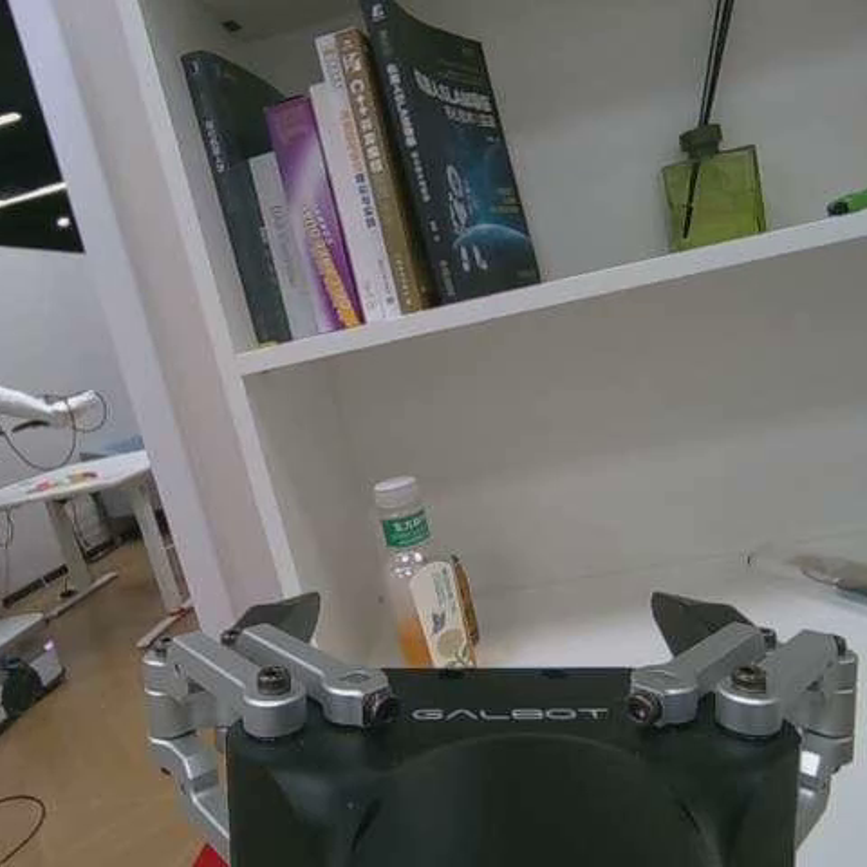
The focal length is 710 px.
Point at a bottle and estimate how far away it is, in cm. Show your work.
Position in the image: (425, 600)
Opposite edges: (386, 583), (451, 567)
Span in pixels = √((451 − 386)² + (583 − 567)²) = 67 px
Real span ≈ 5.8 cm
Depth = focal length × real span ÷ span in pixels = 710 × 5.8 ÷ 67 = 61.5 cm
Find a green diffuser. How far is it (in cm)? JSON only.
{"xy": [714, 199], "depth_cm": 69.3}
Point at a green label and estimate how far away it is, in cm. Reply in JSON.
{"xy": [405, 531], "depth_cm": 62.3}
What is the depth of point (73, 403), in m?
2.604
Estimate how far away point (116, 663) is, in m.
2.780
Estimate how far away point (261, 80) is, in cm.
67.3
